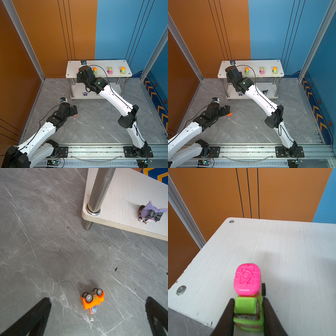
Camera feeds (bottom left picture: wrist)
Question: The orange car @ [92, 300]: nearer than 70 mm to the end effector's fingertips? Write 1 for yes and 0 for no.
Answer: 0

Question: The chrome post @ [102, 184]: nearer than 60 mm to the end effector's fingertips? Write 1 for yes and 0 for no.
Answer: 0

